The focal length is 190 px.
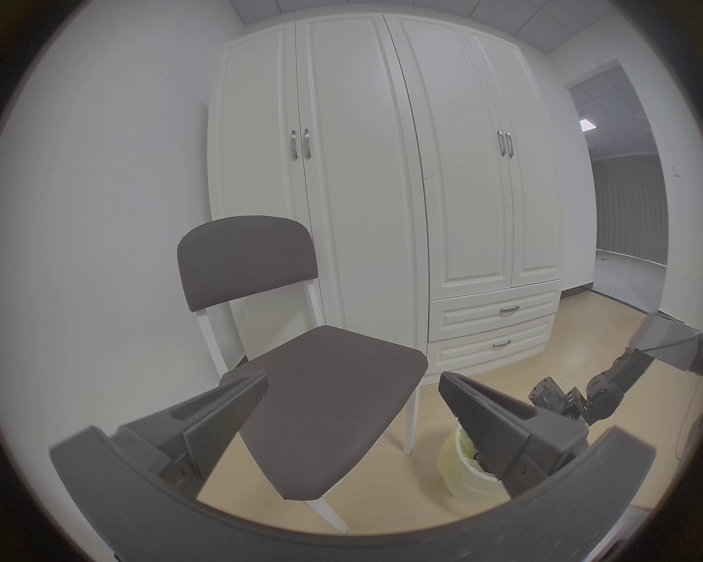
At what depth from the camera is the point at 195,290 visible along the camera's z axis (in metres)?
0.349

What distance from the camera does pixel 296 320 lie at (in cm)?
71.1

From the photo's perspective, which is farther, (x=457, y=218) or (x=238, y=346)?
(x=238, y=346)

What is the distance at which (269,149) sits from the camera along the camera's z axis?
0.557m

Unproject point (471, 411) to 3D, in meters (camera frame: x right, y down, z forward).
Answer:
(0.048, 0.052, 0.059)

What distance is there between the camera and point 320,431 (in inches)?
9.49

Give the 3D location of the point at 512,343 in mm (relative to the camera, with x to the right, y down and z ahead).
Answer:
(805, 306, 741)

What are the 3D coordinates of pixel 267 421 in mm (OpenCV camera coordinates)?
(-140, 235, 259)

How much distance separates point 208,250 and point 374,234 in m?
0.490

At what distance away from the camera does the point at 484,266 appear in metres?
0.654

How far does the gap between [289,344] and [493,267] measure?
2.611 ft

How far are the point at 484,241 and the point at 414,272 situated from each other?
313mm

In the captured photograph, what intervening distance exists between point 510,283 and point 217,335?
4.617ft

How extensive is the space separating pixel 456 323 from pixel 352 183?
2.201ft

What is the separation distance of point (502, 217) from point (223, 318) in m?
1.406

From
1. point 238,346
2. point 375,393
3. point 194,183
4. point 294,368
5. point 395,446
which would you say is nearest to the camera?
point 375,393

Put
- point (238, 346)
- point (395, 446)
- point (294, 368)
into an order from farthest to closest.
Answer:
point (238, 346) > point (395, 446) > point (294, 368)

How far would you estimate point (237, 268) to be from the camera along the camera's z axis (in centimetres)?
42.3

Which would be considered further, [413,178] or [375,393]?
[413,178]

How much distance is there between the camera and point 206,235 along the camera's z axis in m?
0.371

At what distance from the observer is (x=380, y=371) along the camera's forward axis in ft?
1.205

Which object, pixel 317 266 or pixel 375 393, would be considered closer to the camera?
pixel 375 393

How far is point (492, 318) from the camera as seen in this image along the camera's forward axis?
2.303 feet
